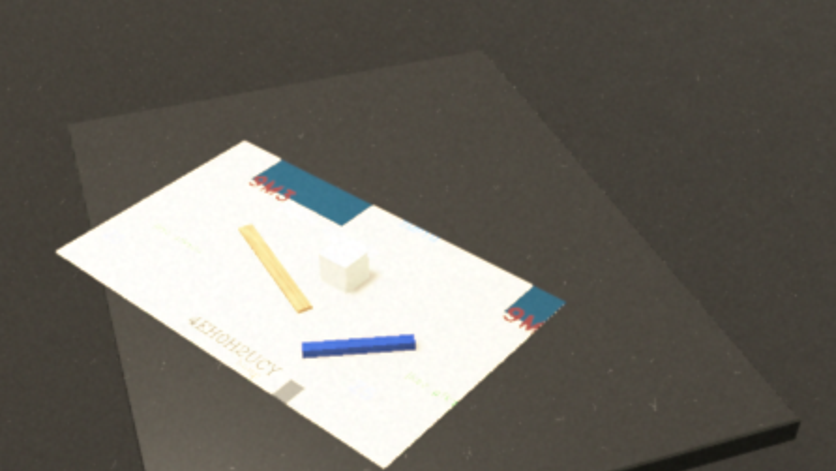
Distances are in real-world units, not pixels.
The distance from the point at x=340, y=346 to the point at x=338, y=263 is 9.8 centimeters.
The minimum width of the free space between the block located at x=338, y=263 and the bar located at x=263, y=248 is 2.6 centimeters.
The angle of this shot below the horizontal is 38 deg.
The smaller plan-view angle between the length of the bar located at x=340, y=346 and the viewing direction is 82 deg.
